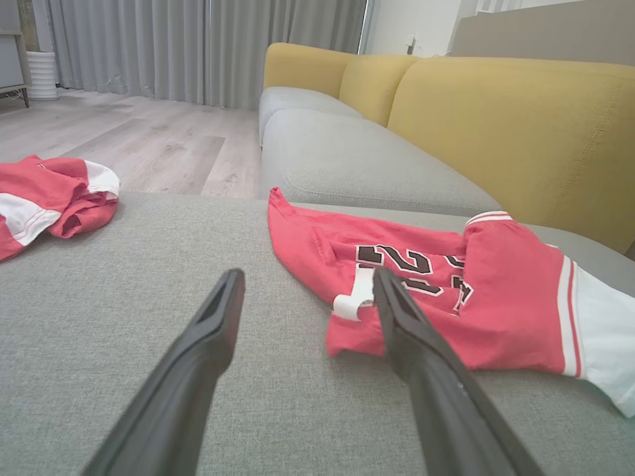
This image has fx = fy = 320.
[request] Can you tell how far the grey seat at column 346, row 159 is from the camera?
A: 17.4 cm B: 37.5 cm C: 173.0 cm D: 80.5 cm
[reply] D
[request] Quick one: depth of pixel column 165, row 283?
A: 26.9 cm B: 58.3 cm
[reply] A
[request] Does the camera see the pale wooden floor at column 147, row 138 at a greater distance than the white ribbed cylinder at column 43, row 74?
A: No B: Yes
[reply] A
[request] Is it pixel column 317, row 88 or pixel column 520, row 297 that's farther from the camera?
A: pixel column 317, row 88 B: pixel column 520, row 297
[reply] A
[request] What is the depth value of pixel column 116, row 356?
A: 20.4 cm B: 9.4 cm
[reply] A
